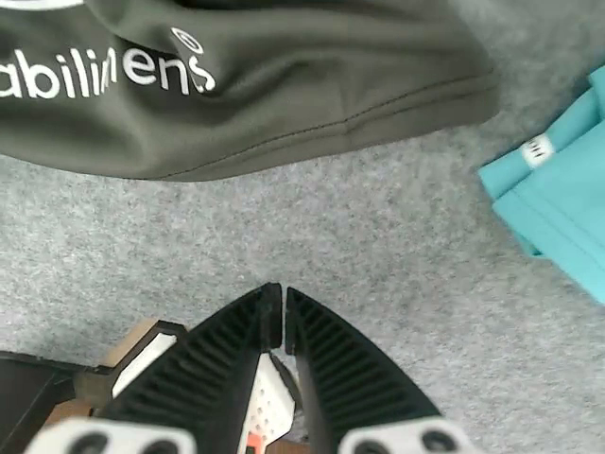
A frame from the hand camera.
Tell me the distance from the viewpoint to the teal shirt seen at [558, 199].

About 16.8 centimeters

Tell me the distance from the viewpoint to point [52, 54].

About 17.4 centimeters

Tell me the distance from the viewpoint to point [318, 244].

About 21.3 centimeters

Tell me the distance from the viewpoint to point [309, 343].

About 10.8 centimeters

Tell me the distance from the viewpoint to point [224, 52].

About 16.7 centimeters

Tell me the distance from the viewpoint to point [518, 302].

About 22.3 centimeters

